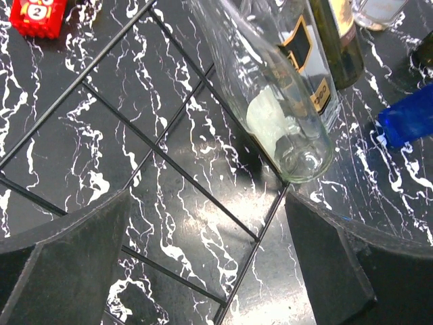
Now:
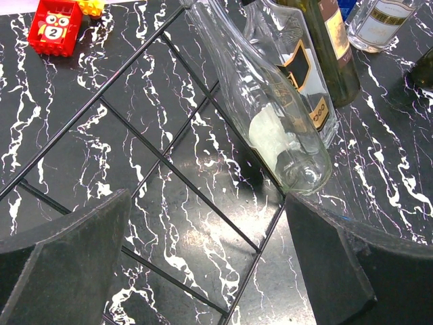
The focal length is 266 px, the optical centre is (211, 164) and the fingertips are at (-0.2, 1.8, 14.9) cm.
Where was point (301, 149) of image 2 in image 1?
[301, 133]
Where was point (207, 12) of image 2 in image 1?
out of view
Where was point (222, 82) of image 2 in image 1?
[217, 63]
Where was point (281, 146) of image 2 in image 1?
[281, 131]
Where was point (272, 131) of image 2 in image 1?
[271, 115]
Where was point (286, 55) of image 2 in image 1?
[286, 33]
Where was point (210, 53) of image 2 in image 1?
[204, 33]
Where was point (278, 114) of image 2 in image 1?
[277, 97]
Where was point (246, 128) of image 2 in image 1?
[243, 113]
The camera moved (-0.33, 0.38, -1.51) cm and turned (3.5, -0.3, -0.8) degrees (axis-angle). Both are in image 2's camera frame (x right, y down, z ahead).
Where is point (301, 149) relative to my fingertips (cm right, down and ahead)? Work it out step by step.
In image 1: (301, 133)
Lens distortion: small
With the camera's turn undone = (301, 133) rotated by (-3.5, 0.3, 0.8) degrees = (302, 151)
Parallax in y = 151 − 149 = 2 px, too small to triangulate
Depth ≈ 33.8 cm
Right of the camera = (x − centre x) × depth ÷ focal length = (301 − 211) × 33.8 ÷ 266 = 11.4 cm
Down from the camera = (y − centre y) × depth ÷ focal length = (149 − 164) × 33.8 ÷ 266 = -1.9 cm
From the fingertips = (right, down, depth) − fingertips = (11.4, -1.9, 33.8) − (-0.2, 1.8, 14.9) = (11.6, -3.7, 18.9) cm
Between the fingers? no
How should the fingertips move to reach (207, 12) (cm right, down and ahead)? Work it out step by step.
In image 1: out of view, so can't triangulate
Depth ≈ 24.5 cm
Right of the camera ≈ -0.4 cm
Down from the camera ≈ -14.2 cm
From the fingertips = (right, down, depth) − fingertips = (-0.4, -14.2, 24.5) − (-0.2, 1.8, 14.9) = (-0.2, -16.0, 9.6) cm
Between the fingers? no
